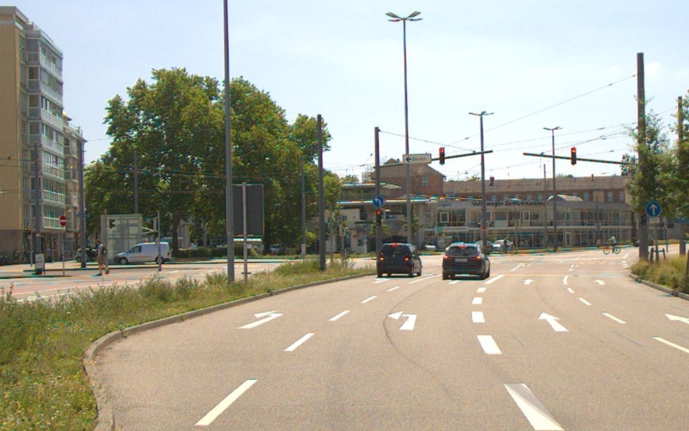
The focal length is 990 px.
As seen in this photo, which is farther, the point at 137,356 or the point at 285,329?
the point at 285,329

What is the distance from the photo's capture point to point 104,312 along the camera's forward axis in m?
18.7

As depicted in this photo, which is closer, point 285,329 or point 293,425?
point 293,425

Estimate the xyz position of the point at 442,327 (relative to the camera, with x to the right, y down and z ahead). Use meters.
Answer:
(1.88, 2.06, 18.85)

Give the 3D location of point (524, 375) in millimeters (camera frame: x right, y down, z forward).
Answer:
(2201, 1865, 11893)

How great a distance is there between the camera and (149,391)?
419 inches

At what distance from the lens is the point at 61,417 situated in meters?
7.07

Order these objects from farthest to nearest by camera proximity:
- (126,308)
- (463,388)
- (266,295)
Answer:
(266,295) > (126,308) > (463,388)

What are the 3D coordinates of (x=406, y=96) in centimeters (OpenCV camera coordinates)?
(372, -680, 5939)

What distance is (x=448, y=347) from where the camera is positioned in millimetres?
15192

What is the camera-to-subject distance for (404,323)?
64.0 ft

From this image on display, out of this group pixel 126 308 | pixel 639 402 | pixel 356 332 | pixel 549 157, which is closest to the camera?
pixel 639 402

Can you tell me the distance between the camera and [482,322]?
1991 cm

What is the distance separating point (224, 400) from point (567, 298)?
19700 millimetres

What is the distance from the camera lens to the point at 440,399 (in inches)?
393

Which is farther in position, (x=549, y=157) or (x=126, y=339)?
(x=549, y=157)

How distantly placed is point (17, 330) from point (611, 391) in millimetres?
8516

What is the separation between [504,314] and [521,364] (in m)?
9.69

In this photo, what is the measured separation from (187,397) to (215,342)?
5.68 m

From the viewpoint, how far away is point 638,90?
166 feet

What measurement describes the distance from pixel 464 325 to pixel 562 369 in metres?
6.71

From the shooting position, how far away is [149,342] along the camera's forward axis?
1605 cm

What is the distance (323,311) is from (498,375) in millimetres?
12063
